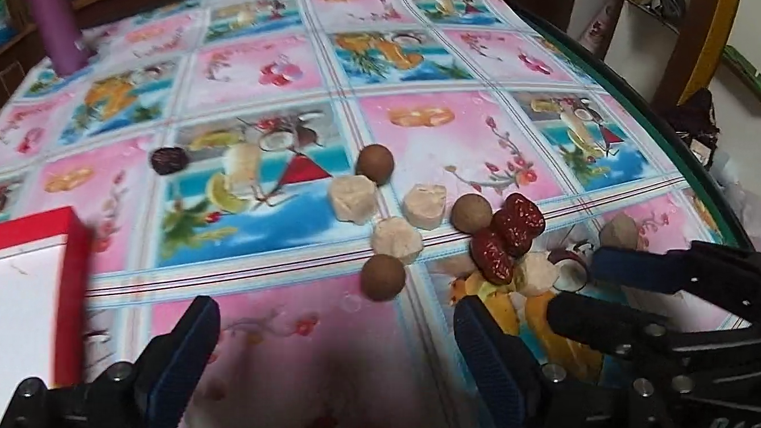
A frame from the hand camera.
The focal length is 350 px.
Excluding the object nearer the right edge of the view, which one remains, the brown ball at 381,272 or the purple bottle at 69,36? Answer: The purple bottle
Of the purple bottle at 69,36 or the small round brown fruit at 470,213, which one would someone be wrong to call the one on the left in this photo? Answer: The small round brown fruit
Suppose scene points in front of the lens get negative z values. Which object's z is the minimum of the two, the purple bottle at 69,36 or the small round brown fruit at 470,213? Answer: The purple bottle
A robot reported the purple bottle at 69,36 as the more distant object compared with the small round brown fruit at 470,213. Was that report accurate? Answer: Yes
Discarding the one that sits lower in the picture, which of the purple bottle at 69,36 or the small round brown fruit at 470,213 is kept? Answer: The purple bottle
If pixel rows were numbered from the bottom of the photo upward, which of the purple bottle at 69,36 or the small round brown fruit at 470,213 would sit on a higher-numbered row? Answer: The purple bottle
